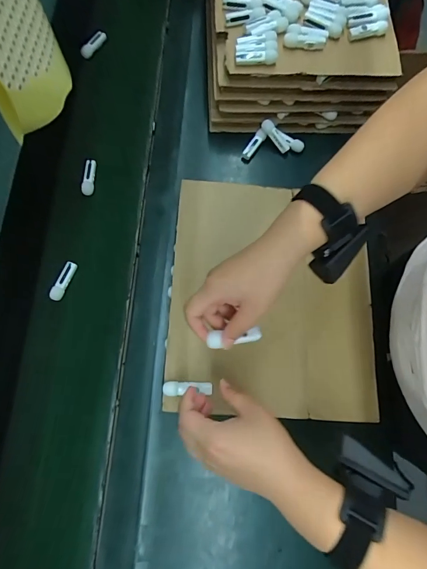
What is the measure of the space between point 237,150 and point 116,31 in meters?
0.373

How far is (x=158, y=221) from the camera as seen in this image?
590mm

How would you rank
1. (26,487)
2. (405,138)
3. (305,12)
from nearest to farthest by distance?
(405,138)
(26,487)
(305,12)

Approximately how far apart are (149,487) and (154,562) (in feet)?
0.300

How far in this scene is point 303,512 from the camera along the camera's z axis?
0.946 ft

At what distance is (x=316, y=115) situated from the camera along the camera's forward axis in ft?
1.990

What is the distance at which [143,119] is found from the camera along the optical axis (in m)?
0.746

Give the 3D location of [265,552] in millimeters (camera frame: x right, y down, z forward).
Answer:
(72, 368, 466)

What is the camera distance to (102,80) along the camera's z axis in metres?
0.700

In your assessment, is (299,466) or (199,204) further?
(199,204)

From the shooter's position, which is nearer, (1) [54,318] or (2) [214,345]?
(2) [214,345]

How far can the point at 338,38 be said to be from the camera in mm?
550

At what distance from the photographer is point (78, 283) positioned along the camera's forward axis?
1.933 ft

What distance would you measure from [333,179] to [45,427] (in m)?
0.547

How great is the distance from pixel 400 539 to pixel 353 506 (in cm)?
3.8

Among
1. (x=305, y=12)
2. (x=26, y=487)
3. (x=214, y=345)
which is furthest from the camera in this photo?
(x=305, y=12)

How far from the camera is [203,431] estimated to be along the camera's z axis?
0.313 metres

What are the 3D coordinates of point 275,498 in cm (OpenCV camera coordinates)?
(5.5, 18.9, 30.0)

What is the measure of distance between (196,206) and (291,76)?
10.27 inches

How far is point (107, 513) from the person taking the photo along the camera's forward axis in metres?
0.451

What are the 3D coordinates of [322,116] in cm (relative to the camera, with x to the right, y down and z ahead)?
(19.5, -30.1, 60.8)

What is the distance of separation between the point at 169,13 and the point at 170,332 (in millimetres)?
662

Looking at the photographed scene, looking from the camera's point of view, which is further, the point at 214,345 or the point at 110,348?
the point at 110,348
